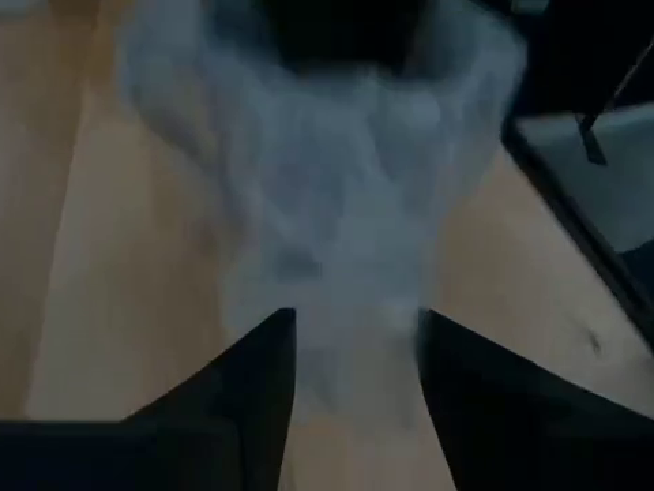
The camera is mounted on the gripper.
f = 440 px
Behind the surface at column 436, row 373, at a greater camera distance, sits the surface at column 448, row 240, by 12.9 cm.
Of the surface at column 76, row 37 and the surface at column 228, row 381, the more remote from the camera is the surface at column 76, row 37.
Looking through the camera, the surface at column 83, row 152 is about 22.6 cm away.
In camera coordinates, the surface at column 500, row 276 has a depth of 20.9 cm.
